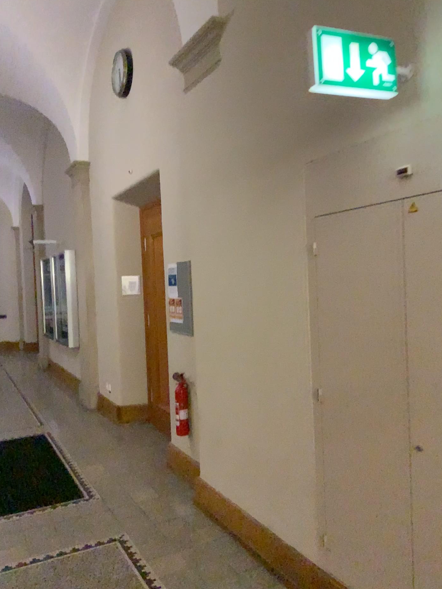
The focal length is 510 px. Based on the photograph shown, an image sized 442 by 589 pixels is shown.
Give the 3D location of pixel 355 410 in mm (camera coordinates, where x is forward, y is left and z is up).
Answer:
(2249, -595, -516)

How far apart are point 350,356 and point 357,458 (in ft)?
1.48

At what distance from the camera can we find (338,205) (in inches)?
90.0

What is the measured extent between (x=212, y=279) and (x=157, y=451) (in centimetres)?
214

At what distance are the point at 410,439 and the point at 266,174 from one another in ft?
5.05

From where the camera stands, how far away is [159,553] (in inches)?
120

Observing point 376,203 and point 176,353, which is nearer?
point 376,203

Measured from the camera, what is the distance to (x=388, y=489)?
208 cm

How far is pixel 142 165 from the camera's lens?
4.94m

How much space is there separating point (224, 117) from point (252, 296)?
1157 millimetres

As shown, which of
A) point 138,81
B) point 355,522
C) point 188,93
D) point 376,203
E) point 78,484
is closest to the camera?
point 376,203

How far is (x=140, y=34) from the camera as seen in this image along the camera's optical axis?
4.74m

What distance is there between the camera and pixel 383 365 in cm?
208

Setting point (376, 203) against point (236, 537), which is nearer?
point (376, 203)

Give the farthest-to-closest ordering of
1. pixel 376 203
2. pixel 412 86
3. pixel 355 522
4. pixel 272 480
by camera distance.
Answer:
pixel 272 480
pixel 355 522
pixel 376 203
pixel 412 86

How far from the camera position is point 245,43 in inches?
114

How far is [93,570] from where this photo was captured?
9.47 feet

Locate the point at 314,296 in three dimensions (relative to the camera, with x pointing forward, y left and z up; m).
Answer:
(2.49, -0.46, -0.01)

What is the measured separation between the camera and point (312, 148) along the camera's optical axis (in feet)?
7.96

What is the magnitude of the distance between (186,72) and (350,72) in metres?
2.09

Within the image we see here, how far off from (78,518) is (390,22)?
3433mm

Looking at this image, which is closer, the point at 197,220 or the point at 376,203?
the point at 376,203

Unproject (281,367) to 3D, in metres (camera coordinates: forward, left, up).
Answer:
(2.75, -0.33, -0.40)
